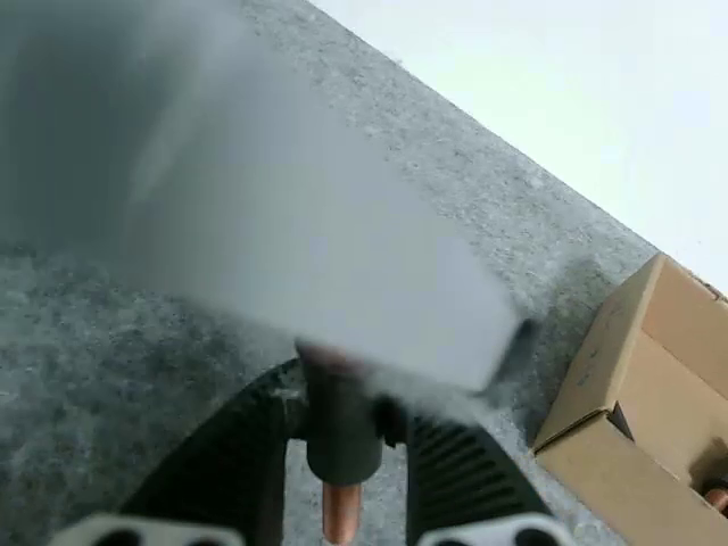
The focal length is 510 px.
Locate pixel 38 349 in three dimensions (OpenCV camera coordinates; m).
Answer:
(-0.121, 0.027, 0.183)

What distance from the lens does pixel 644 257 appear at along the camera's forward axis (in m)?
0.408

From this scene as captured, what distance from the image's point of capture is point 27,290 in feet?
0.638

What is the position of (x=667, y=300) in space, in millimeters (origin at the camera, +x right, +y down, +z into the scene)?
(181, 17, 323)

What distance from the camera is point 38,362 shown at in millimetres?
180

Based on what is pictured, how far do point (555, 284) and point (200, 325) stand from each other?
228 millimetres

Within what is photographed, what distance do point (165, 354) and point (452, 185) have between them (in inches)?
9.09

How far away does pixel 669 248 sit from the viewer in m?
0.427

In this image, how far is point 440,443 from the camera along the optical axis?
0.097 metres

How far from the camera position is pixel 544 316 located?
12.30 inches

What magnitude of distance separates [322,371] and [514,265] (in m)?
0.258

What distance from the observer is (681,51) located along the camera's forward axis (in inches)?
13.96

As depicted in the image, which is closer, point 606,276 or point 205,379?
point 205,379

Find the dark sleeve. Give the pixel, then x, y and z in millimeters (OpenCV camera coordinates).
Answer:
(341, 438), at (-8, 35, 108)

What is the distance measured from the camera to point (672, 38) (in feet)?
1.160

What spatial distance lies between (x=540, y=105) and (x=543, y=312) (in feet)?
0.630

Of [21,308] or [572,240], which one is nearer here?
[21,308]

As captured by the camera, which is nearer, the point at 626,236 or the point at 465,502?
the point at 465,502
